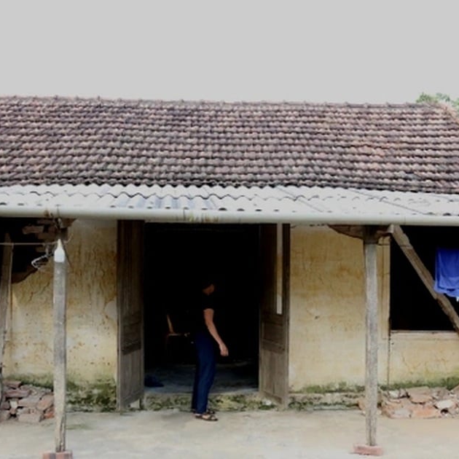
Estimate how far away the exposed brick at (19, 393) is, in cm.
721.9
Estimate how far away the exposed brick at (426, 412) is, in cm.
723.8
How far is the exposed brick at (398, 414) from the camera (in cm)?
721.1
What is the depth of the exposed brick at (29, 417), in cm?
694.9
